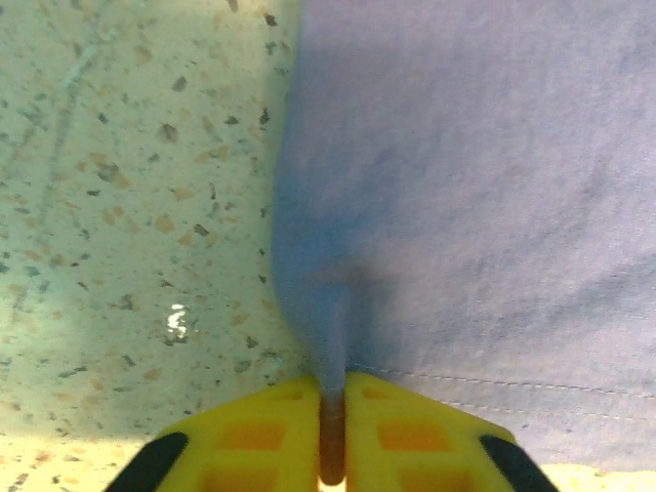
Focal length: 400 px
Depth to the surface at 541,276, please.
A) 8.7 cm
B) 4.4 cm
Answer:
A) 8.7 cm
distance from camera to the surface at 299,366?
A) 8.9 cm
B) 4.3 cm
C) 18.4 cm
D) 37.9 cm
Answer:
A) 8.9 cm
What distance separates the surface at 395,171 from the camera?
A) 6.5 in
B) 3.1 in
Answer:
B) 3.1 in
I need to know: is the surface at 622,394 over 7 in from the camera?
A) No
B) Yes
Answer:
A) No
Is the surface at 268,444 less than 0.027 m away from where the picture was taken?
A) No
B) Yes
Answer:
A) No
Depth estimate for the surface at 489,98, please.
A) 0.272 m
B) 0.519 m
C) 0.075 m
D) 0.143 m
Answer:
C) 0.075 m
